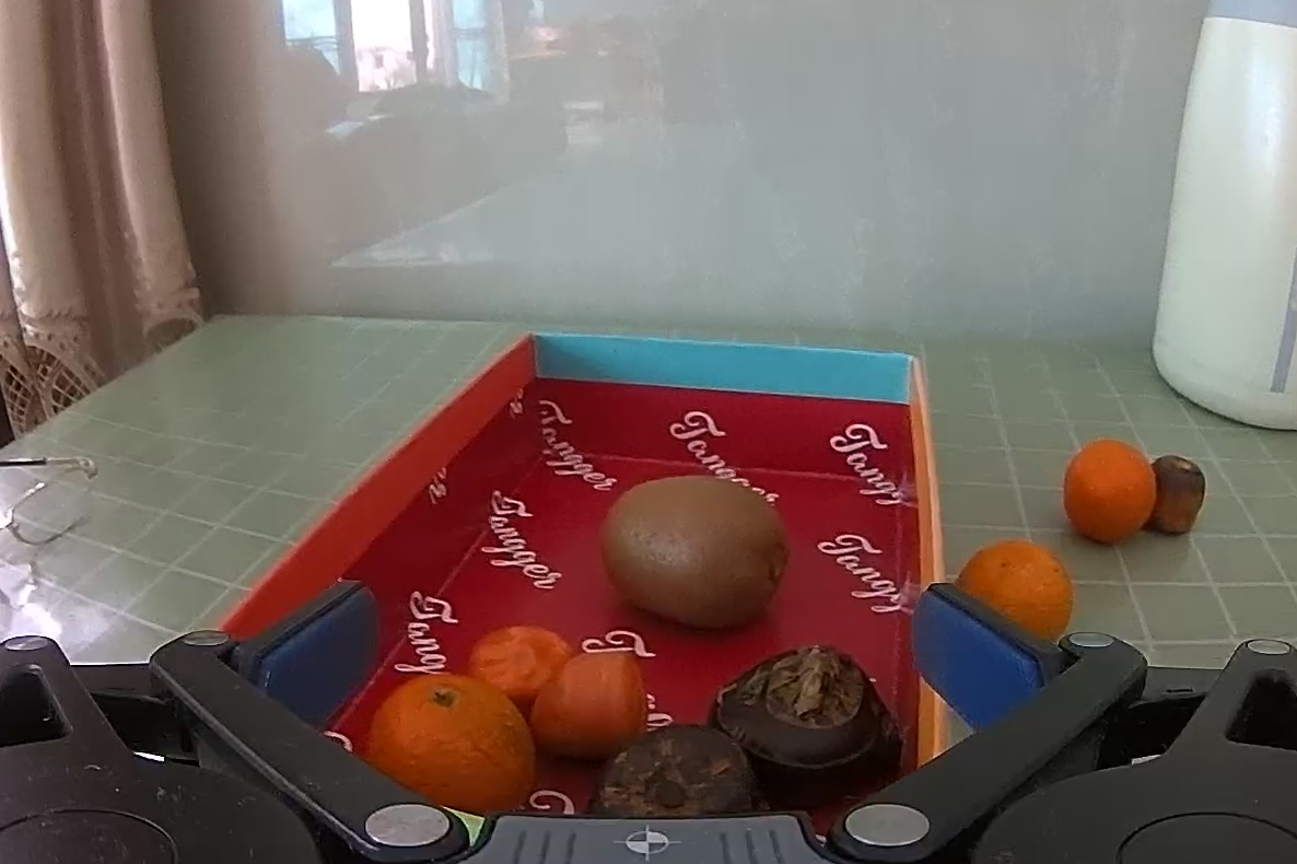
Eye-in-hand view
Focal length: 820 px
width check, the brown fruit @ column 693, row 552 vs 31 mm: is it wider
yes
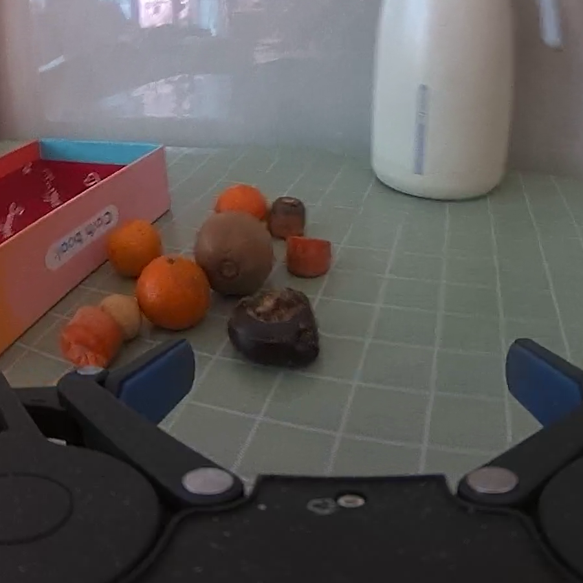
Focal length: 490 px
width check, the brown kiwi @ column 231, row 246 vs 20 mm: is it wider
yes
